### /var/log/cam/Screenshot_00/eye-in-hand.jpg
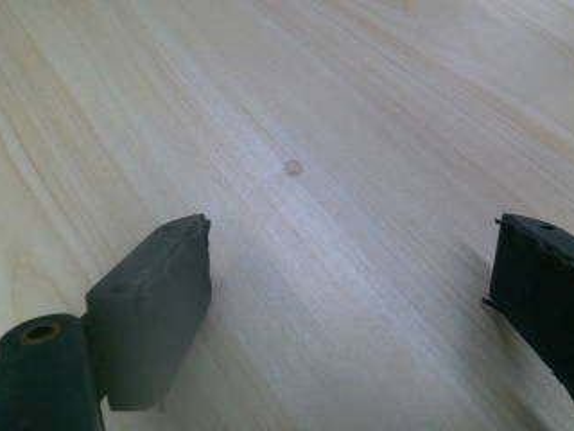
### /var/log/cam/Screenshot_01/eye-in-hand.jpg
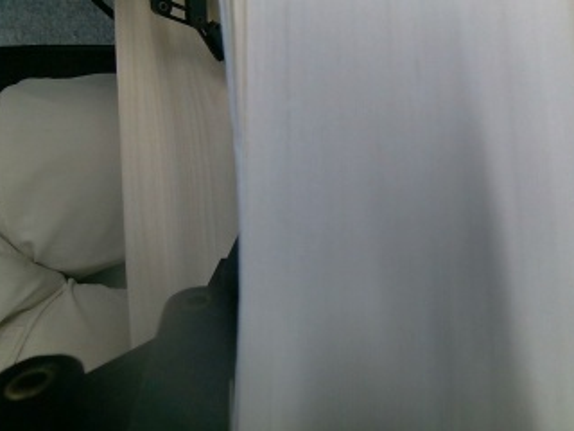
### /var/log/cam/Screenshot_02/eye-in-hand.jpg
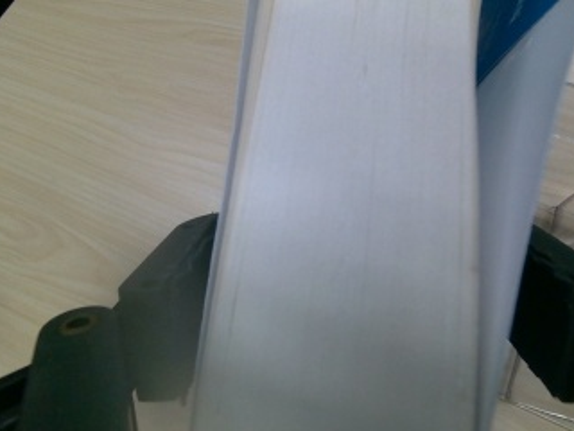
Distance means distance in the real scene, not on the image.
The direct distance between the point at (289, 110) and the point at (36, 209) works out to 37 centimetres.
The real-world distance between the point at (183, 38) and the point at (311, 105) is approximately 38 centimetres.
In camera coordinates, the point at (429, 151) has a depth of 7 centimetres.
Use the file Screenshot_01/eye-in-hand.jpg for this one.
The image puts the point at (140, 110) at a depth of 29 centimetres.
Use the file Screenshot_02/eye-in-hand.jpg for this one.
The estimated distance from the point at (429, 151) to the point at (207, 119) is 31 centimetres.
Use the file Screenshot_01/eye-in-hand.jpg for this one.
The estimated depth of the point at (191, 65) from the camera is 30 centimetres.
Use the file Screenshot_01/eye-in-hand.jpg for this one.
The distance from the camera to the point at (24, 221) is 36 centimetres.
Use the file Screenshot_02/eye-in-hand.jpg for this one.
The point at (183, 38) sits 40 centimetres from the camera.
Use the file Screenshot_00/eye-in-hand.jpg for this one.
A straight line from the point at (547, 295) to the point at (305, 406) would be 6 centimetres long.
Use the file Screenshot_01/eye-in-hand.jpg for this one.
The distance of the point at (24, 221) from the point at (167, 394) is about 37 centimetres.
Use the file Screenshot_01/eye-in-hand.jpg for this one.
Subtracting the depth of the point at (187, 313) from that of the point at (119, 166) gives 29 centimetres.
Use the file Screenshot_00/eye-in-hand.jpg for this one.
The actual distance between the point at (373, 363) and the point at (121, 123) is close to 12 centimetres.
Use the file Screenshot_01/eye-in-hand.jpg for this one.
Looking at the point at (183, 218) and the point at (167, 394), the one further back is the point at (183, 218).
